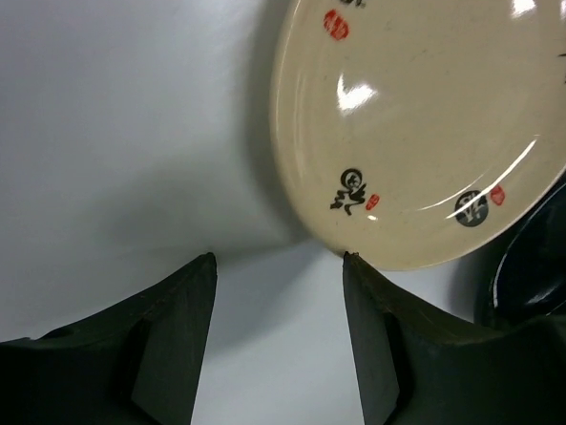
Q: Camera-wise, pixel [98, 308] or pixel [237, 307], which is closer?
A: pixel [98, 308]
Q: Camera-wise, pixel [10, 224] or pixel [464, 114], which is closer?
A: pixel [10, 224]
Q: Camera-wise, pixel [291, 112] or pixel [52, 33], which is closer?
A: pixel [52, 33]
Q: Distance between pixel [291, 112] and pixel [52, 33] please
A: 7.1 cm
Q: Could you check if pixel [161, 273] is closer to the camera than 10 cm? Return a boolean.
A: false
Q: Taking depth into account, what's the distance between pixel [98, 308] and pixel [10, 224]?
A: 4.4 cm
